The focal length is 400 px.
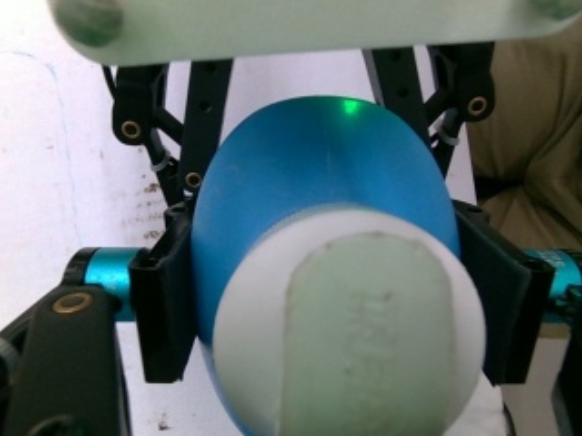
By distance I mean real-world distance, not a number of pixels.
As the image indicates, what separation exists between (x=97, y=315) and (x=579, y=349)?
8.2cm

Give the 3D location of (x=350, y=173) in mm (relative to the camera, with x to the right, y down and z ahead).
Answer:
(11, -8, 75)

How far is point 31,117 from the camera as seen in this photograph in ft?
0.961

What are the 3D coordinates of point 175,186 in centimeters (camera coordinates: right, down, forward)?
(-4.0, -1.1, 13.6)

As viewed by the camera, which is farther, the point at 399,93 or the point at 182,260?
the point at 399,93

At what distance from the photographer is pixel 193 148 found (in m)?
0.118

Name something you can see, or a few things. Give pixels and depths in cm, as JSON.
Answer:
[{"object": "bottle", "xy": [321, 164], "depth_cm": 7.6}, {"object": "cap", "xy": [357, 318], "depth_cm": 5.7}]

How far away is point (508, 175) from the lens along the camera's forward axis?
0.465 m

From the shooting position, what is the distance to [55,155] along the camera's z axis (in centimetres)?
29.3

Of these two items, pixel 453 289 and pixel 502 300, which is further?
pixel 502 300

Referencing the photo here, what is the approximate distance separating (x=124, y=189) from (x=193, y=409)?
173mm

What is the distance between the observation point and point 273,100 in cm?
29.5

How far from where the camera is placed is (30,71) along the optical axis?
0.961 feet

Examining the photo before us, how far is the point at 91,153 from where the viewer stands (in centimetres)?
29.4

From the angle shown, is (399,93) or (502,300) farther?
(399,93)

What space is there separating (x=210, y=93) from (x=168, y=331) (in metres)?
0.066

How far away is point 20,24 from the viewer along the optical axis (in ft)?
0.961

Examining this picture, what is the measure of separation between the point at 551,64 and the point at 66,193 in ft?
1.506
